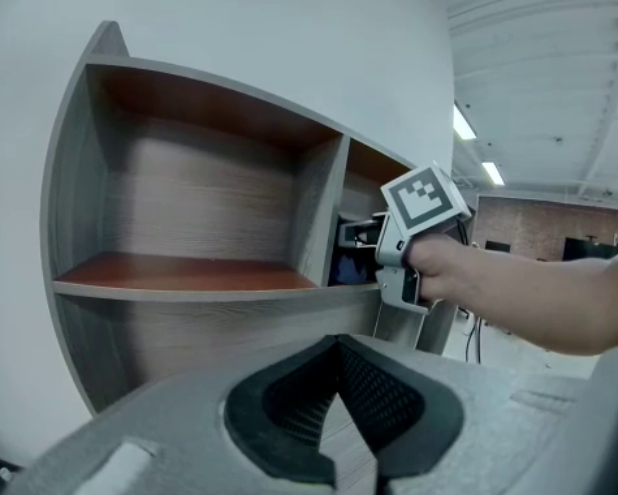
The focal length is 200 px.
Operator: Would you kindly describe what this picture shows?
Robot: A person's arm holds a gripper device with a black-and-white square marker at a grey shelving unit with reddish-brown surfaces, while another gripper's dark jaws are in the foreground.
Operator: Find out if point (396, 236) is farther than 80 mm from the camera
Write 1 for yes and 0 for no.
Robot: 1
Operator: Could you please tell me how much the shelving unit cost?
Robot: I'm sorry, but the photo doesn't show what the shelving unit cost.
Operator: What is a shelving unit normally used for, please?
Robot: Storing and displaying things.
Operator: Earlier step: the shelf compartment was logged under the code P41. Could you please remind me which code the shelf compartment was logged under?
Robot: It was P41.
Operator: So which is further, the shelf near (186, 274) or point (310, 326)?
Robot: point (310, 326)
